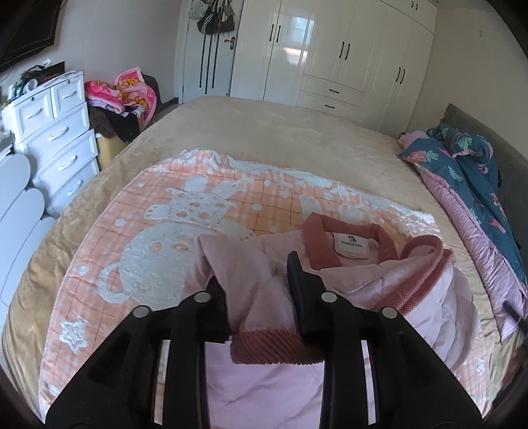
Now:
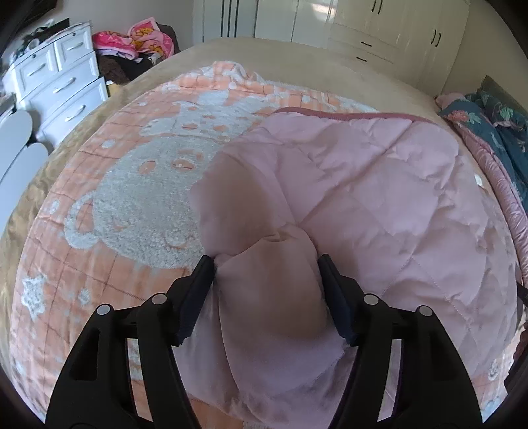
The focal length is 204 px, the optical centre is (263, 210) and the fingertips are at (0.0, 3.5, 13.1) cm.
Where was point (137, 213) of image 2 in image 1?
[155, 280]
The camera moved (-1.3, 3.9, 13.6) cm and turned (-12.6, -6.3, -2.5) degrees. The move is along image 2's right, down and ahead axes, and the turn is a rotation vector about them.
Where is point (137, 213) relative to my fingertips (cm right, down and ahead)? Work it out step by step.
Same point in image 1: (155, 280)
Lens distortion: too large to triangulate
Depth by eye ≈ 19.1 cm
Right of the camera ≈ -13.7 cm
Down from the camera ≈ 0.3 cm
Offset = (right, down, depth) - fingertips = (-13.7, 0.3, 19.1) - (0.0, 3.5, 13.1) = (-13.7, -3.2, 6.0) cm
Is that point where the fingertips would close? no
